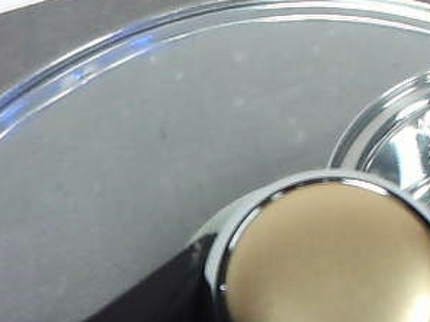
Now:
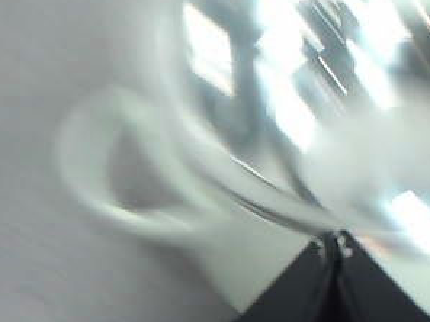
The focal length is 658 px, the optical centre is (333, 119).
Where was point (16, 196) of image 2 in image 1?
hidden
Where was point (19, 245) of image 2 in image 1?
out of view
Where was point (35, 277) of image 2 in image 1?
out of view
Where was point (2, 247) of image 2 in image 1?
out of view
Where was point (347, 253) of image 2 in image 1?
on the gripper
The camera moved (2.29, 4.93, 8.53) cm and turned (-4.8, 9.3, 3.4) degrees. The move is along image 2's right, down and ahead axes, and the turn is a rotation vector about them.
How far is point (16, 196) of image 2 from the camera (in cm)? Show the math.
Same point in image 1: hidden, so can't triangulate
Estimated depth ~ 39.8 cm
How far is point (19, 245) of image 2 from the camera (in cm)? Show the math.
Same point in image 1: out of view, so can't triangulate
Estimated depth ~ 37.7 cm
